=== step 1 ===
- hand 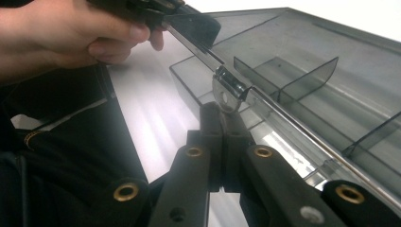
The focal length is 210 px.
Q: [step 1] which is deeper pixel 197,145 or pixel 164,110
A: Pixel 164,110
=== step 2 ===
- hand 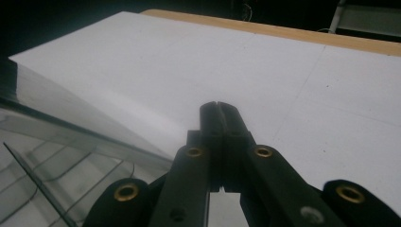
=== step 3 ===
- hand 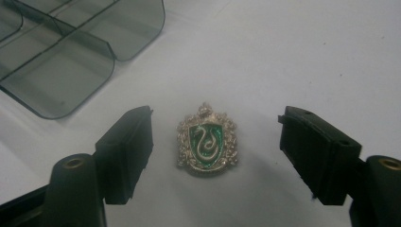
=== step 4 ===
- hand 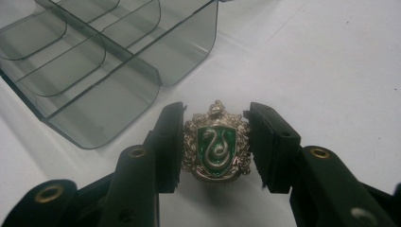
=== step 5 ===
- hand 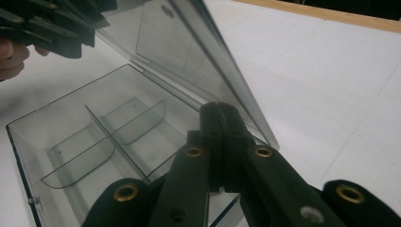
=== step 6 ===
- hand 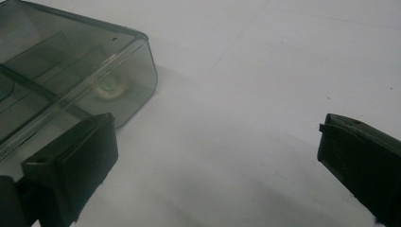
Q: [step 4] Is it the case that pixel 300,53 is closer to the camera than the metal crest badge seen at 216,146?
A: No
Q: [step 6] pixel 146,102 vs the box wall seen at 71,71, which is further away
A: The box wall seen at 71,71
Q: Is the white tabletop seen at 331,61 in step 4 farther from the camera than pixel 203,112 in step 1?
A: Yes
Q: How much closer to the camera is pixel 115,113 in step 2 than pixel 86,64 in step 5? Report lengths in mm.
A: 69 mm
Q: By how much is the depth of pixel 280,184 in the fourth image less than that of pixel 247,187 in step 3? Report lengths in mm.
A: 34 mm
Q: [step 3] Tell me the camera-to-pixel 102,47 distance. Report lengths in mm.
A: Around 172 mm
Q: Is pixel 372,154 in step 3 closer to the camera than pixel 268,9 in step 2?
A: Yes
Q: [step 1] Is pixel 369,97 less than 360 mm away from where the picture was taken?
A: Yes
